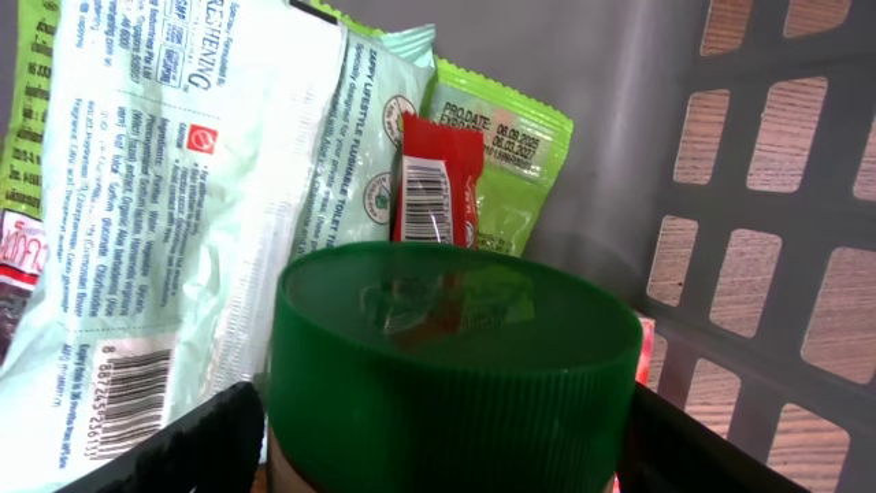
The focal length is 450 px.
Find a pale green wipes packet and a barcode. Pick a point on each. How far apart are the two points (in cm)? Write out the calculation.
Pale green wipes packet: at (388, 73), depth ≈ 10.7 cm
Barcode: at (427, 219), depth ≈ 11.5 cm
Difference across the image ≈ 3.6 cm
Depth difference = 11.5 - 10.7 = 0.8 cm
Distance = √(difference across the image² + depth difference²) = √(3.6² + 0.8²) = 3.7 cm
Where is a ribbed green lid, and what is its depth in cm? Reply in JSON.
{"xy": [503, 389], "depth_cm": 6.1}
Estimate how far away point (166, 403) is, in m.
0.101
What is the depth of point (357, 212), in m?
0.107
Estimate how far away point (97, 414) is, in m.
0.095
